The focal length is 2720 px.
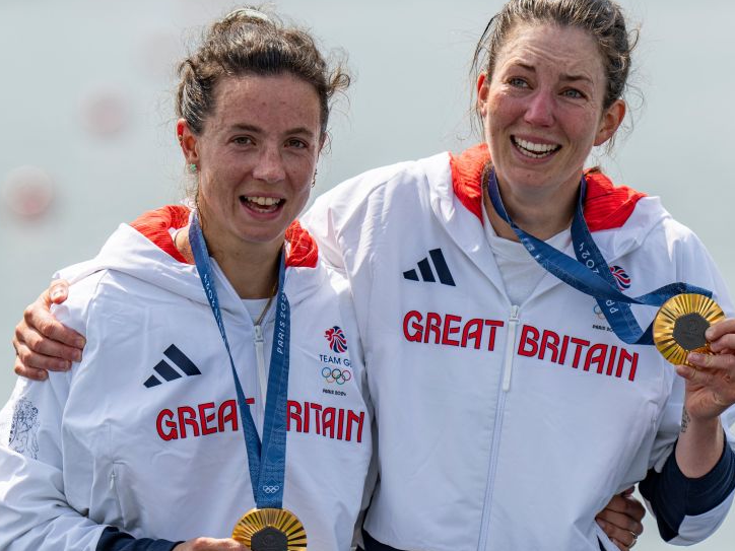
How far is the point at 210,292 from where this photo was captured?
630 cm

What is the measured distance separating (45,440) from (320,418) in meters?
0.71

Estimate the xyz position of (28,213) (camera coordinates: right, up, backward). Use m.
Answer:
(-4.06, 0.74, -32.64)

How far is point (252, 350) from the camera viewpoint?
6.41m

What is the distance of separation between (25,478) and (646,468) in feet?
5.64

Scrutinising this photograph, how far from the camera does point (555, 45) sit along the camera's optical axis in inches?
262

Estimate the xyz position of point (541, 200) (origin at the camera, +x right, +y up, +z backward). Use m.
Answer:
(0.44, 0.19, -6.84)

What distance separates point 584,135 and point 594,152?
1490 mm

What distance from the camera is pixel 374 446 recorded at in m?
6.81

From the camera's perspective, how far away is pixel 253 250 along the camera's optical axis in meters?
6.45

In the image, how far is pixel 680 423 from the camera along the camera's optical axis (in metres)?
6.75

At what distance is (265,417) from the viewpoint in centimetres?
626

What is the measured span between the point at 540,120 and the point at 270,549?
52.2 inches

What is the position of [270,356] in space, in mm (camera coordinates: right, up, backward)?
(-227, -190, -6359)

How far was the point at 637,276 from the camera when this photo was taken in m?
6.83

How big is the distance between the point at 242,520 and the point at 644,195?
5.94 ft

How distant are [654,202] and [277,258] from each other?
106cm

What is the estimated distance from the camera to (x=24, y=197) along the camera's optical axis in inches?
1312
